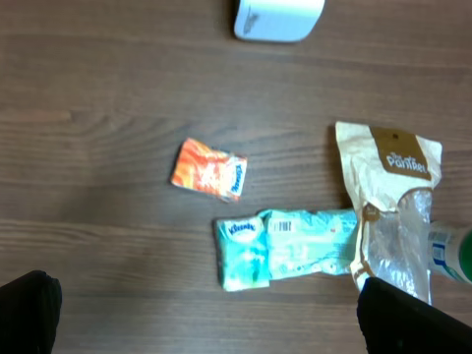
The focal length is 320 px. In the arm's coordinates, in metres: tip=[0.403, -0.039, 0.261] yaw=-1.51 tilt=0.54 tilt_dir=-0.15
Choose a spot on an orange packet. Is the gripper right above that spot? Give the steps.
Orange packet: at (210, 170)
Going straight down, the gripper lands at: (175, 225)
Offset right in the picture ≈ 0.035 m
Offset up in the picture ≈ 0.060 m
Picture right, in the arm's axes = (cos(yaw), sin(yaw)) = (cos(-1.51), sin(-1.51)) = (0.061, -0.998)
Picture up, in the arm's axes = (-sin(yaw), cos(yaw)) = (0.998, 0.061)
Move = offset right × picture right + offset up × picture up = 0.035 × (0.061, -0.998) + 0.060 × (0.998, 0.061) = (0.062, -0.031) m
New position = tip + move = (0.403, -0.039) + (0.062, -0.031) = (0.465, -0.070) m
Distance to move = √(0.062² + (-0.031)²) = 0.069 m
Lined up (within 0.02 m)? 0.069 ≥ 0.02, so no
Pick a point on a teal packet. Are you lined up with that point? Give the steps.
Teal packet: at (243, 252)
Going straight down, the gripper lands at: (175, 225)
Offset right in the picture ≈ 0.071 m
Offset up in the picture ≈ -0.025 m
Picture right, in the arm's axes = (cos(yaw), sin(yaw)) = (cos(-1.51), sin(-1.51)) = (0.061, -0.998)
Picture up, in the arm's axes = (-sin(yaw), cos(yaw)) = (0.998, 0.061)
Move = offset right × picture right + offset up × picture up = 0.071 × (0.061, -0.998) + (-0.025) × (0.998, 0.061) = (-0.021, -0.072) m
New position = tip + move = (0.403, -0.039) + (-0.021, -0.072) = (0.382, -0.111) m
Distance to move = √((-0.021)² + (-0.072)²) = 0.075 m
Lined up (within 0.02 m)? 0.075 ≥ 0.02, so no
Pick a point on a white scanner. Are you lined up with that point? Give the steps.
White scanner: at (271, 20)
Going straight down, the gripper lands at: (175, 225)
Offset right in the picture ≈ 0.097 m
Offset up in the picture ≈ 0.224 m
Picture right, in the arm's axes = (cos(yaw), sin(yaw)) = (cos(-1.51), sin(-1.51)) = (0.061, -0.998)
Picture up, in the arm's axes = (-sin(yaw), cos(yaw)) = (0.998, 0.061)
Move = offset right × picture right + offset up × picture up = 0.097 × (0.061, -0.998) + 0.224 × (0.998, 0.061) = (0.229, -0.083) m
New position = tip + move = (0.403, -0.039) + (0.229, -0.083) = (0.632, -0.122) m
Distance to move = √(0.229² + (-0.083)²) = 0.244 m
Lined up (within 0.02 m)? 0.244 ≥ 0.02, so no
